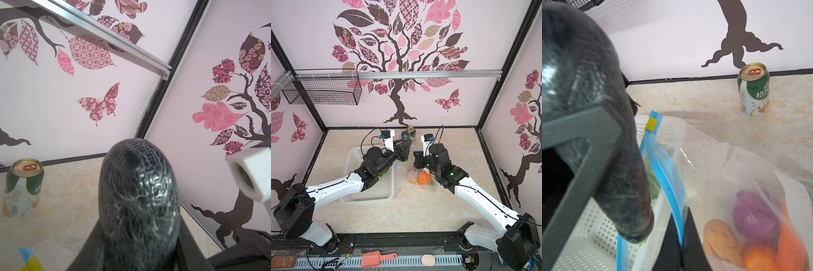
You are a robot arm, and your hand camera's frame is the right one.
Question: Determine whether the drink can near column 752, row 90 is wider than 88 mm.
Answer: no

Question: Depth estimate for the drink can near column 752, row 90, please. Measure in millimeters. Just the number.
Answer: 328

